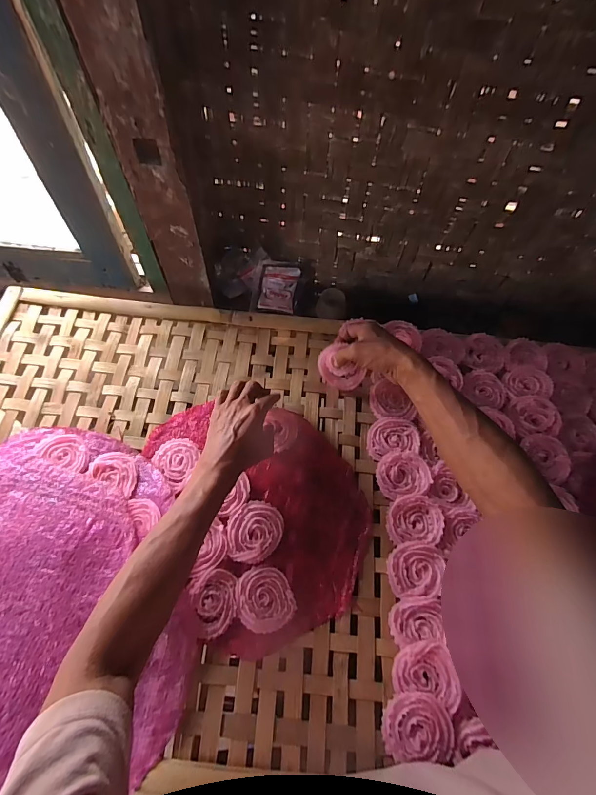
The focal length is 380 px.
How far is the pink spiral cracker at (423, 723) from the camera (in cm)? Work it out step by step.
Endpoints: (381, 727), (453, 728)
Actual size ≈ 7.9 cm
Apparent size = sqrt((453 - 381)^2 + (728 - 727)^2) = 72 px
Distance = focal length * actual size / apparent size = 380 * 7.9 / 72 = 41.7 cm
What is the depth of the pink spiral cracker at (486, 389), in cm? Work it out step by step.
Endpoints: (461, 389), (504, 389)
Actual size ≈ 7.0 cm
Apparent size = 504 - 461 = 43 px
Distance = focal length * actual size / apparent size = 380 * 7.0 / 43 = 61.9 cm
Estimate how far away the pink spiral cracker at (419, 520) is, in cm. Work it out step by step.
Endpoints: (386, 520), (444, 520)
Actual size ≈ 8.0 cm
Apparent size = 444 - 386 = 58 px
Distance = focal length * actual size / apparent size = 380 * 8.0 / 58 = 52.4 cm
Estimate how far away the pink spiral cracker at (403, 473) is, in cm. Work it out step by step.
Endpoints: (376, 476), (431, 476)
Actual size ≈ 8.0 cm
Apparent size = 431 - 376 = 55 px
Distance = focal length * actual size / apparent size = 380 * 8.0 / 55 = 55.3 cm
